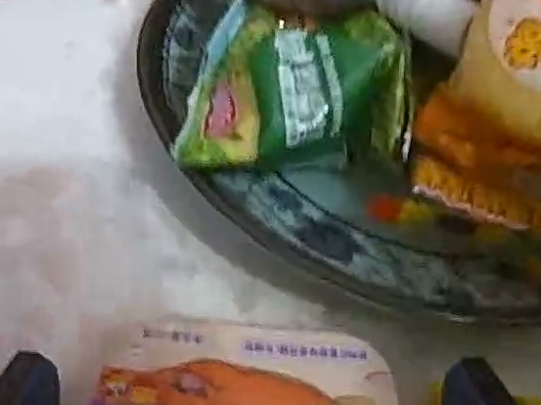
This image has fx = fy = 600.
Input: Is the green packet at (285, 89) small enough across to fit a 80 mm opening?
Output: Yep
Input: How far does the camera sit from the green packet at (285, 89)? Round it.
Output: 13 cm.
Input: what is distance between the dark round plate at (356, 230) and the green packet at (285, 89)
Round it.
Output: Close to 4 cm.
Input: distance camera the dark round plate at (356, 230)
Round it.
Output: The depth is 14 cm.
